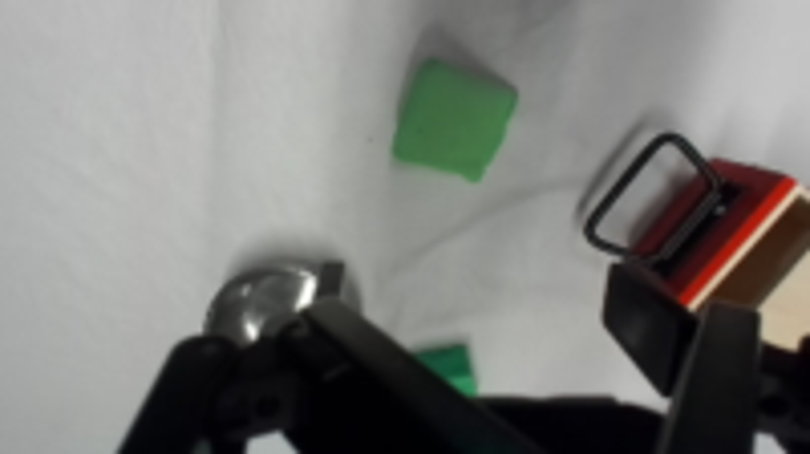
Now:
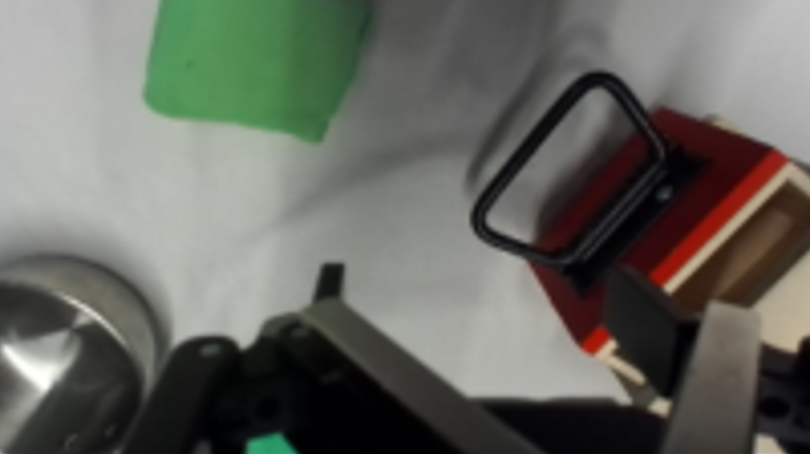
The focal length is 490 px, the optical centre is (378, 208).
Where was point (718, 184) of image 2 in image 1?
[757, 202]
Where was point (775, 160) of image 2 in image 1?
[789, 182]
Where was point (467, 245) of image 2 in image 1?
[577, 256]
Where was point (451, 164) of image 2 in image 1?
[566, 197]
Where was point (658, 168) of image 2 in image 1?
[714, 194]
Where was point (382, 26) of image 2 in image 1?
[521, 107]
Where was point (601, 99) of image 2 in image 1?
[672, 151]
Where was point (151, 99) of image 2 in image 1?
[396, 151]
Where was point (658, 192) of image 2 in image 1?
[715, 209]
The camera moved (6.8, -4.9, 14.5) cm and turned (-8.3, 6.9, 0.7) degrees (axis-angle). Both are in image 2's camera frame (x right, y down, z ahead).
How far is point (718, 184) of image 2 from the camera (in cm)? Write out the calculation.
In image 1: (757, 202)
Lens distortion: small
With the camera's turn undone = (757, 202) rotated by (8.3, -6.9, -0.7) degrees = (674, 130)
Shift in y = 130 - 184 = -54 px
Pixels from centre = 130 - 208 = -78 px
Depth = (focal length · move down - pixels from centre · move ahead) / shift = (490 · (-4.9) - (-78) · 14.5) / (-54) = (-2401 - (-1131)) / (-54) = -1270 / (-54) = 23.5 cm
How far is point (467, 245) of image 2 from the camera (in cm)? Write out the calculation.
In image 1: (577, 256)
Lens distortion: small
With the camera's turn undone = (577, 256) rotated by (8.3, -6.9, -0.7) degrees = (511, 182)
Shift in y = 182 - 245 = -63 px
Pixels from centre = 182 - 208 = -26 px
Depth = (focal length · move down - pixels from centre · move ahead) / shift = (490 · (-4.9) - (-26) · 14.5) / (-63) = (-2401 - (-377)) / (-63) = -2024 / (-63) = 32.1 cm
